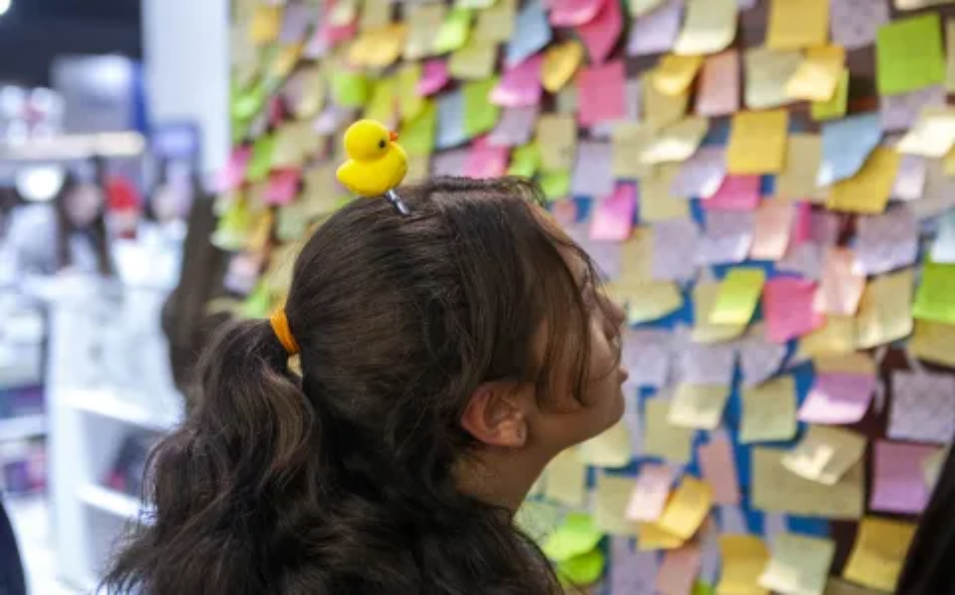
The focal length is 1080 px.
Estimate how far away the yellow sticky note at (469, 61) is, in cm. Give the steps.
Endpoints: (448, 59), (496, 59)
True span ≈ 8.7 cm
Apparent span = 496 − 448 = 48 px
Depth = focal length × true span ÷ apparent span = 1080 × 8.7 ÷ 48 = 195.8 cm
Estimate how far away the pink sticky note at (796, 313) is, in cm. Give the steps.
Endpoints: (782, 276), (782, 342)
True span ≈ 9.7 cm
Apparent span = 342 − 276 = 66 px
Depth = focal length × true span ÷ apparent span = 1080 × 9.7 ÷ 66 = 158.7 cm
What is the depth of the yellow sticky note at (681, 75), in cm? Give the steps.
Endpoints: (652, 73), (697, 73)
True span ≈ 6.9 cm
Apparent span = 697 − 652 = 45 px
Depth = focal length × true span ÷ apparent span = 1080 × 6.9 ÷ 45 = 165.6 cm
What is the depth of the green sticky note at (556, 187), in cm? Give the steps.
Endpoints: (538, 182), (570, 182)
True span ≈ 5.6 cm
Apparent span = 570 − 538 = 32 px
Depth = focal length × true span ÷ apparent span = 1080 × 5.6 ÷ 32 = 189.0 cm
